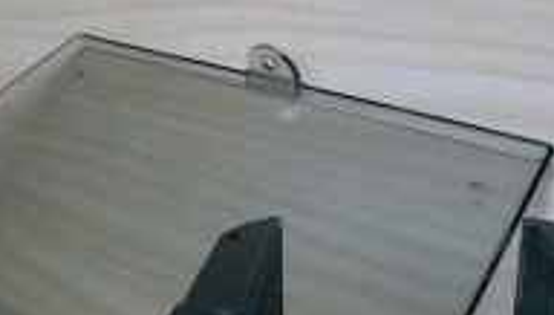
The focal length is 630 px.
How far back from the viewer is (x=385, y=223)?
0.168 metres

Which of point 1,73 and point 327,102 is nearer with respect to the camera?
point 327,102

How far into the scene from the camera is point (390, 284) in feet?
0.520

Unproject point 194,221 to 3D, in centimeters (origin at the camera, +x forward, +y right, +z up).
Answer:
(19.4, -2.4, -2.0)

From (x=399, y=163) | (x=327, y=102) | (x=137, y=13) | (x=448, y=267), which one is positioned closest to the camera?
(x=448, y=267)

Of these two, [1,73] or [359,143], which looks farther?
[1,73]

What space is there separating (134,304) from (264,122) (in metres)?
0.068

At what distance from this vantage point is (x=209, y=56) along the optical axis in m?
0.228

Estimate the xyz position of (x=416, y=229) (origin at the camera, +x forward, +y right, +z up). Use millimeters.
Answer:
(163, 37, -19)

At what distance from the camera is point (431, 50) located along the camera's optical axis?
192mm

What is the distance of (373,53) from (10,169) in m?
0.137

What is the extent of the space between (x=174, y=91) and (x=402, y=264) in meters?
0.107

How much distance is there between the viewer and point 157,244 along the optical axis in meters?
0.195

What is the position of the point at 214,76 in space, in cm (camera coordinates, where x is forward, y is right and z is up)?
(22.2, -2.0, 2.7)

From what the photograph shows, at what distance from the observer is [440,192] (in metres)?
0.166

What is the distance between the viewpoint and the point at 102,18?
0.862ft

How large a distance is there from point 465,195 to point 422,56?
0.050 m

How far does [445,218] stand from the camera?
0.531 feet

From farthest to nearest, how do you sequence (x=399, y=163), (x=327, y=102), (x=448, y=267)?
(x=327, y=102) > (x=399, y=163) > (x=448, y=267)

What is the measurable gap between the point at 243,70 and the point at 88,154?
62mm

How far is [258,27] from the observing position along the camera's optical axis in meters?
0.226

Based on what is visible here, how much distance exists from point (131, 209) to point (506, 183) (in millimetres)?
116
